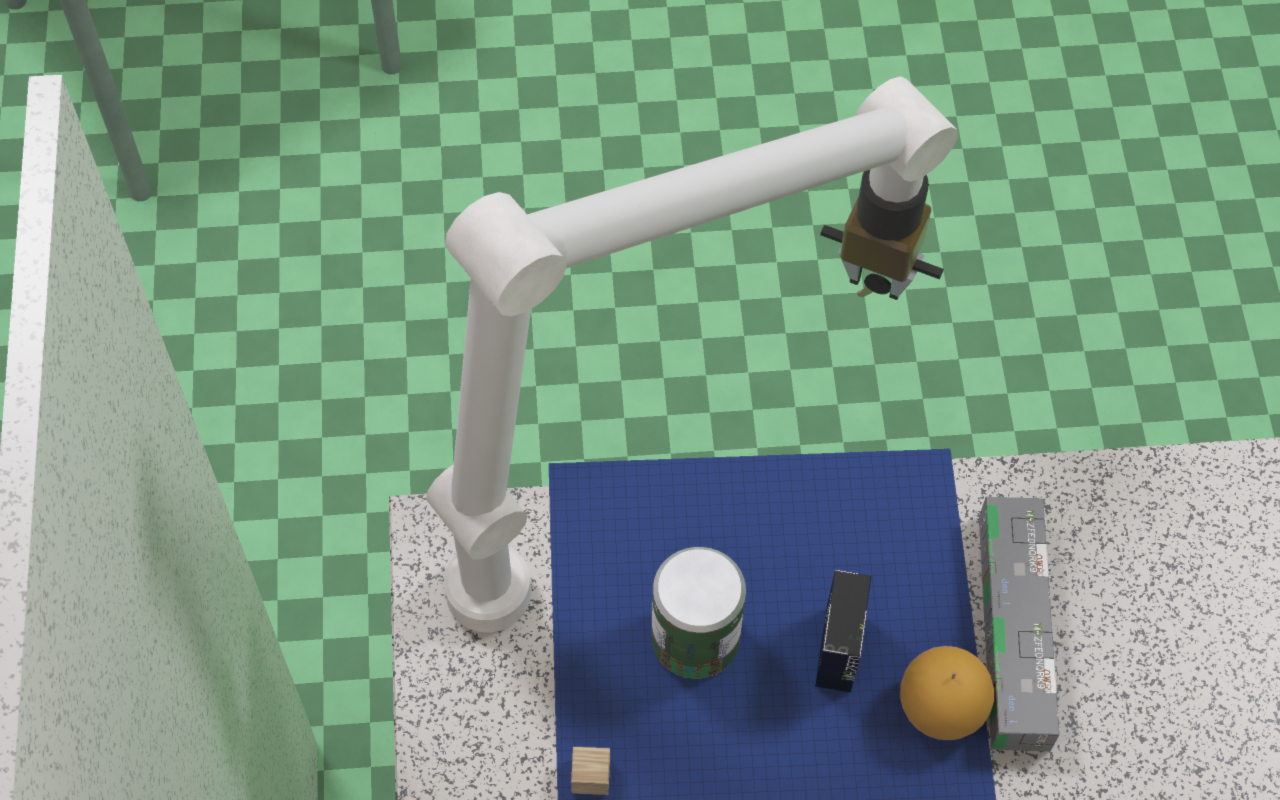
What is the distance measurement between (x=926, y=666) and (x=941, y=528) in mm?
168

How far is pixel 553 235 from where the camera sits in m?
1.358

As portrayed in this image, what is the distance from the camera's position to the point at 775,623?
1.768 m

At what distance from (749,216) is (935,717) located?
118.0 cm

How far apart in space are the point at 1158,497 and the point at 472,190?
3.941ft

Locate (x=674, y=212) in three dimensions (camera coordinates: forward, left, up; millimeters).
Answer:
(1427, -24, 128)

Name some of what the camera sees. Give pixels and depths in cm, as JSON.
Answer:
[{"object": "box", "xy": [843, 631], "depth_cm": 167.7}]

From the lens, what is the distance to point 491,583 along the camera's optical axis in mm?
1708

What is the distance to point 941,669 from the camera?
1.676m

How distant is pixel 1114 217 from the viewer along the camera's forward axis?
274.2cm

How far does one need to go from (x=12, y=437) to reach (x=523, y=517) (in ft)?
1.711

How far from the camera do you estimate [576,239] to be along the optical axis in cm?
137.0

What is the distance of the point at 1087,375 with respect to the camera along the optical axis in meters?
2.628

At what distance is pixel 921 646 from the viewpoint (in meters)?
1.759

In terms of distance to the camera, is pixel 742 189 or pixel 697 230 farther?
pixel 697 230

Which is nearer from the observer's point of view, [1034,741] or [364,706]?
[1034,741]

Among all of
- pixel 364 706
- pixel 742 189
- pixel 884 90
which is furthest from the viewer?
pixel 364 706

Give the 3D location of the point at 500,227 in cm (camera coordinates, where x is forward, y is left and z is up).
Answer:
(133.6, 8.9, 11.0)
